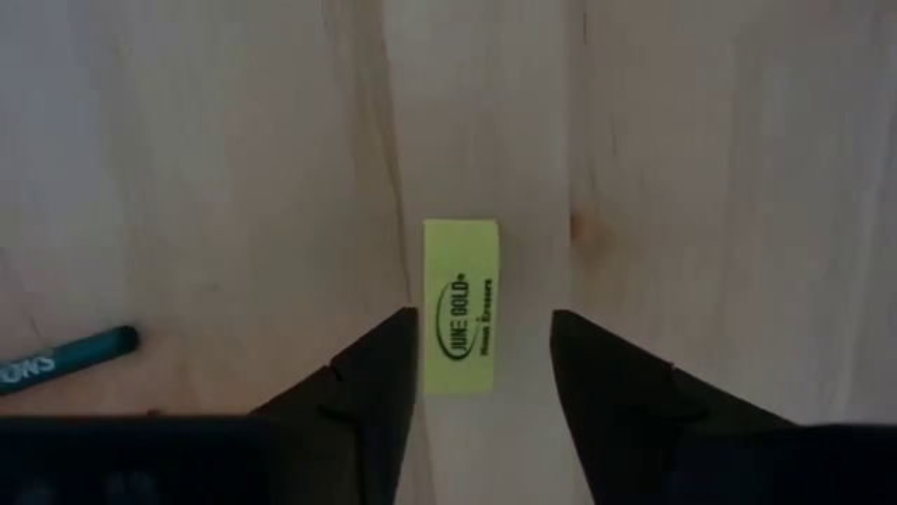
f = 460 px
How far from the tips of my gripper is the yellow-green eraser?
around 0.8 inches
